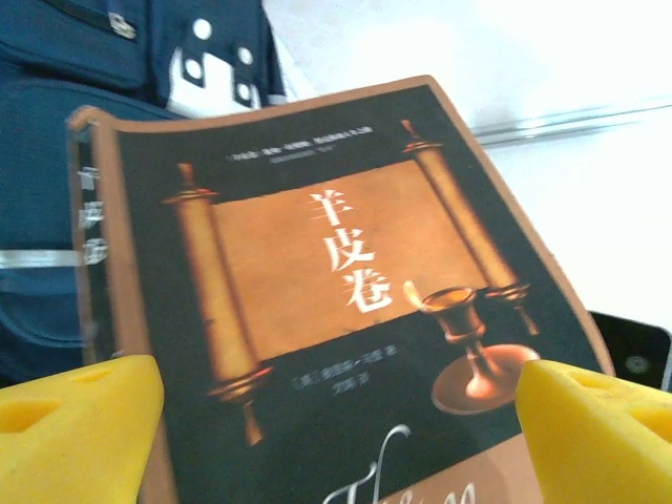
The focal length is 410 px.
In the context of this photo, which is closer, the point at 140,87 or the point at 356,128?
the point at 356,128

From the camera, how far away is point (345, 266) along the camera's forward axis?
0.139 m

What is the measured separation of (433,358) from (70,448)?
0.096 meters

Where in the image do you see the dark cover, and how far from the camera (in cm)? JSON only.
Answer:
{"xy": [336, 263], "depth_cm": 14.0}

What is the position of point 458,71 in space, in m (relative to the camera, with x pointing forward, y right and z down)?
(0.638, 0.193, -0.278)

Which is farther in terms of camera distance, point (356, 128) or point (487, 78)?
point (487, 78)

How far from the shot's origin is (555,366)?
8.4 centimetres

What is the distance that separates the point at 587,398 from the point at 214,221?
0.117m

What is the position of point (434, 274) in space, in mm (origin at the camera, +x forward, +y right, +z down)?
(141, 34, 8)

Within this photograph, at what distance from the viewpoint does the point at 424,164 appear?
0.164 m

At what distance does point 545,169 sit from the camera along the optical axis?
747 millimetres

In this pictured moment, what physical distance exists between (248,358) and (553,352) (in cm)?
9.7

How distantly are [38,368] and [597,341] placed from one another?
27.1 cm

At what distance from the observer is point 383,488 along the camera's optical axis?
0.357 ft

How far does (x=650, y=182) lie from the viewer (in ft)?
2.210

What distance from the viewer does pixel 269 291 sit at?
0.132m

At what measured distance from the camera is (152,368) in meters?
0.092
